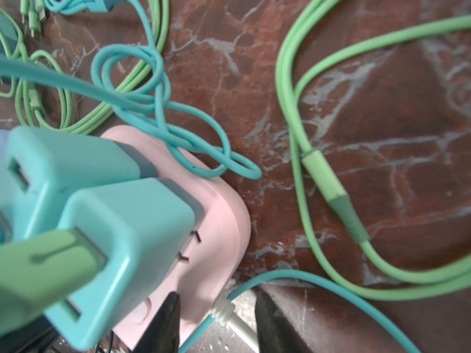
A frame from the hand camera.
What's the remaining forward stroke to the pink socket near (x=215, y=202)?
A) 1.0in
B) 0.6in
B)

